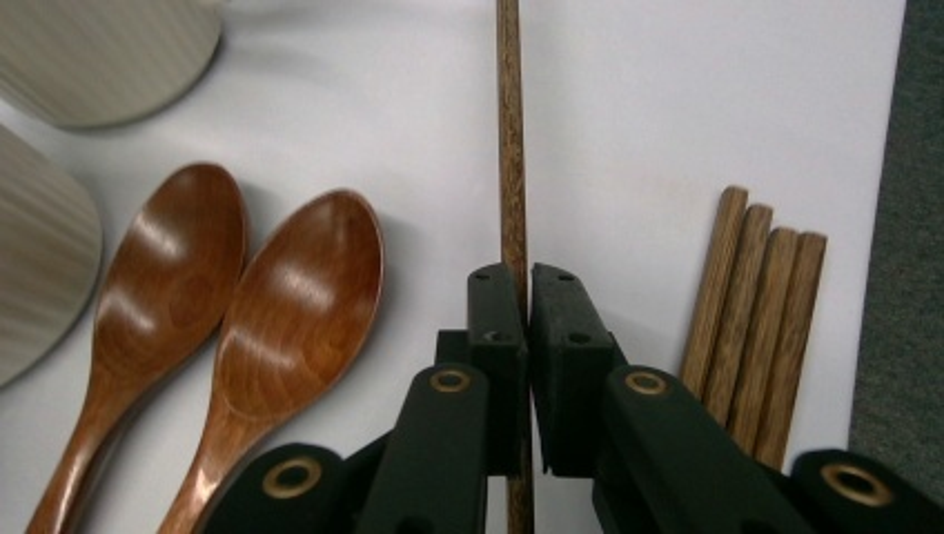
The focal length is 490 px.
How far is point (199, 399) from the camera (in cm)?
13.8
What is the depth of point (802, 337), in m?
0.131
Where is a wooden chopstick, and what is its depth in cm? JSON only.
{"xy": [782, 245], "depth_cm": 14.0}
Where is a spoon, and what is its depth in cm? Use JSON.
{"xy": [299, 317], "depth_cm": 13.8}
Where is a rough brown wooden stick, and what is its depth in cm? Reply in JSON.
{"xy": [722, 248], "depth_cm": 14.1}
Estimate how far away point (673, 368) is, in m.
0.134
